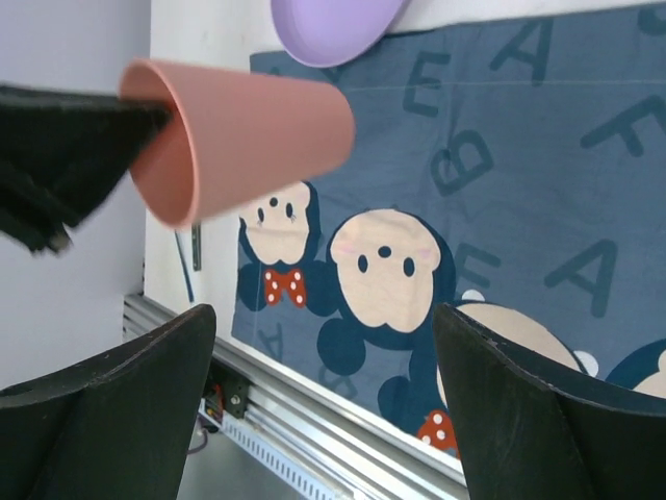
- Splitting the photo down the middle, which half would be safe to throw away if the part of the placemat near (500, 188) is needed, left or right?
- Left.
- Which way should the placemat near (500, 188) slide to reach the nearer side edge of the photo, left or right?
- Right.
